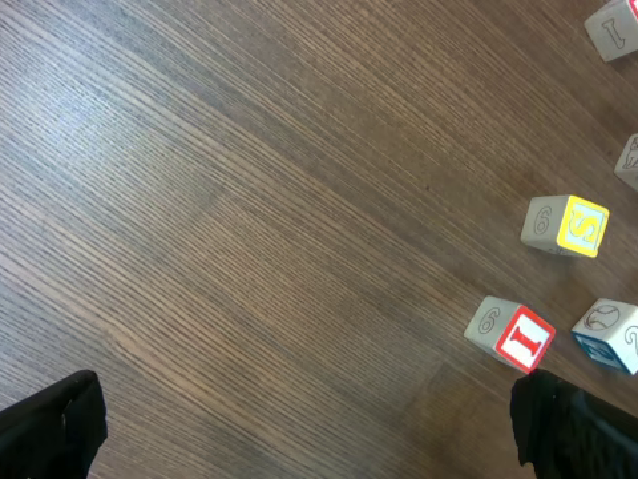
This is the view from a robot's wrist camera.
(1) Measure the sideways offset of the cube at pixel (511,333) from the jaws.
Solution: Right: 4.2 inches.
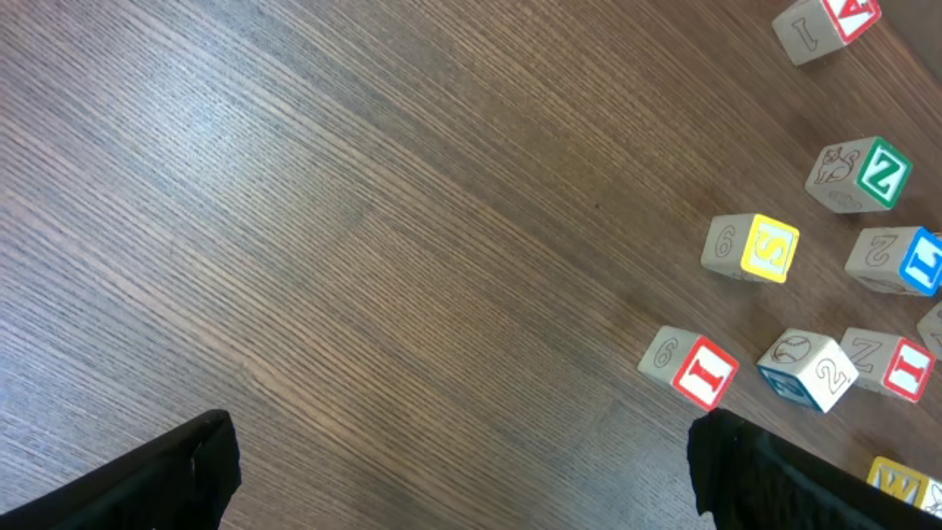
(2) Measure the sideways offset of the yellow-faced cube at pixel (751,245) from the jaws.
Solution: Right: 5.6 inches.
